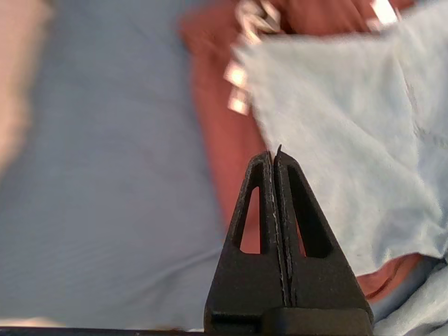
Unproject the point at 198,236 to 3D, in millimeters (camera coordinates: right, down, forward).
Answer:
(-28, 77, 346)

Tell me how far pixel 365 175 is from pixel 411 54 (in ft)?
0.633

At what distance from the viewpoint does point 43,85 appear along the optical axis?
339 millimetres

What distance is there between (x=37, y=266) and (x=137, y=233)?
0.323 ft

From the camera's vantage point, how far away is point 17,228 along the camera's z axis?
315mm

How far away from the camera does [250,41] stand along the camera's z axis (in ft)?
1.146

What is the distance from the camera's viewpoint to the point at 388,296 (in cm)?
34.5

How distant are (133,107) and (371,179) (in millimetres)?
304

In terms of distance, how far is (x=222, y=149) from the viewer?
34.7cm

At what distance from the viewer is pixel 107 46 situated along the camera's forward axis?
355 millimetres

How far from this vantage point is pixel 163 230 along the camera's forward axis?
340 mm

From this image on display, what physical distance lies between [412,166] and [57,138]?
436 mm

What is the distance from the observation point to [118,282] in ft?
1.081

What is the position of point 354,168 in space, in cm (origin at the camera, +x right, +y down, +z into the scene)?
(16.6, 0.1, 37.4)

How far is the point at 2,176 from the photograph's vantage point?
0.321 metres

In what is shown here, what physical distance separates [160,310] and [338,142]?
0.944 feet

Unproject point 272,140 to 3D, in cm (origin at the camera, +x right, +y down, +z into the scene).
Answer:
(5.7, -3.1, 34.9)

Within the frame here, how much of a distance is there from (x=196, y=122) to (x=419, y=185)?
0.305 metres
